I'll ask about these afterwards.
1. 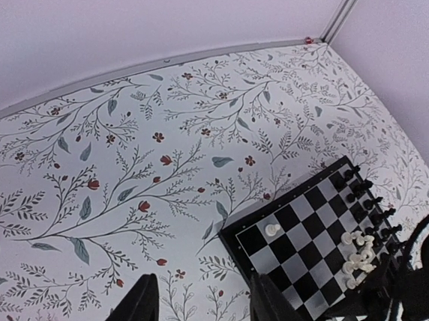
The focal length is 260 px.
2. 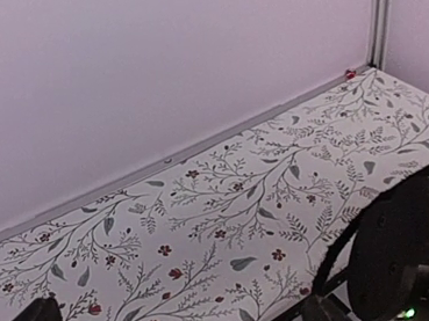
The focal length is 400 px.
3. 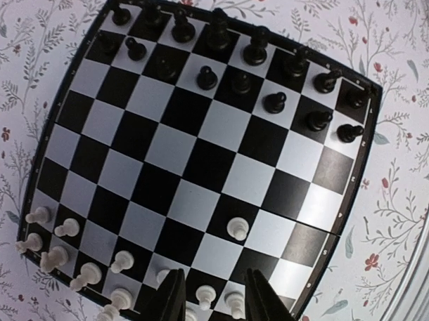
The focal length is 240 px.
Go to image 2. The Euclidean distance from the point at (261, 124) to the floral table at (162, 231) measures 28 cm.
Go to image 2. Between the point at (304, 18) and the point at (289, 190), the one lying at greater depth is the point at (304, 18).
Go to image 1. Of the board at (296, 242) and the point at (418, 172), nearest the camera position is the board at (296, 242).
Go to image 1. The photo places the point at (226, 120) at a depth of 42 cm.
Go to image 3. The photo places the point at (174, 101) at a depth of 18 cm.
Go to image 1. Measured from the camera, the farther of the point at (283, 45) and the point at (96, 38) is the point at (283, 45).
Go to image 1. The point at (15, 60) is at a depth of 29 cm.
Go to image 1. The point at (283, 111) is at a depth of 46 cm.
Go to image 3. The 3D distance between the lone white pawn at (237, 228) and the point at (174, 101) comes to 11 cm.
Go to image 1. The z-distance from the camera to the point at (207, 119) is 41 cm.
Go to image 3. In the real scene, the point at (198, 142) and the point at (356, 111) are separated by 14 cm, point to point.
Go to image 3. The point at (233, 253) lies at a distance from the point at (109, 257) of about 10 cm.
